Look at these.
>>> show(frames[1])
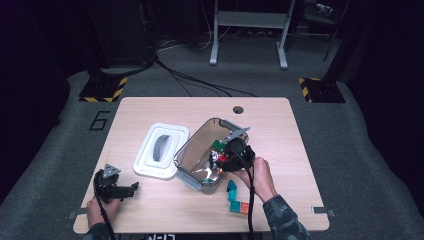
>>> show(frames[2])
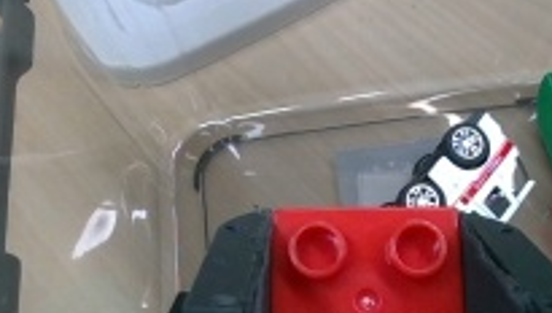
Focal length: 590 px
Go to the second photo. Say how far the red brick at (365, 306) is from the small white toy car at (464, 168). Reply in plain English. About 0.125 m.
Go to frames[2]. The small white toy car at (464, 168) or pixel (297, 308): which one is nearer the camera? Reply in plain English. Pretty sure it's pixel (297, 308).
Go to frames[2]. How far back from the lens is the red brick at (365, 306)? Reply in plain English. Its depth is about 0.093 m.
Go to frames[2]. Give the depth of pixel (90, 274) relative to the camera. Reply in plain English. 0.252 m.
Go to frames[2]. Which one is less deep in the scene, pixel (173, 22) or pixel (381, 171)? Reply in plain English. pixel (381, 171)
